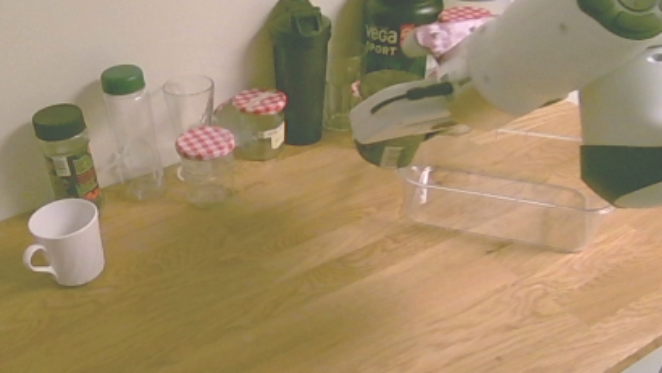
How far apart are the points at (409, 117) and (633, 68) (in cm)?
17.7
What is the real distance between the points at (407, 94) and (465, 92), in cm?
5.1
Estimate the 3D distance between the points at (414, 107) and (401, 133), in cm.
5.7
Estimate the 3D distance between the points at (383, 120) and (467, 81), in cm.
8.1
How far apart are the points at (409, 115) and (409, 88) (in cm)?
2.6
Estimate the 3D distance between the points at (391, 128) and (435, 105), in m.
0.044
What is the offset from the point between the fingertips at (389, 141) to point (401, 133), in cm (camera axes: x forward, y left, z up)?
-13.2, 1.8, -1.1
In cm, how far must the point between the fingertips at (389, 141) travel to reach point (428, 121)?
14.3
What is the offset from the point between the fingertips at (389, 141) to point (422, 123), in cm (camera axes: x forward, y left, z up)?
-14.6, 0.0, -0.4
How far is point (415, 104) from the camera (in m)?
0.577
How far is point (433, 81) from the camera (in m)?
0.587
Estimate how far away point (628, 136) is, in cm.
48.8
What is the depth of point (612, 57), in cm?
45.0
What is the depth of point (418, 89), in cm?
56.0
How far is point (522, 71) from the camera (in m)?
0.496
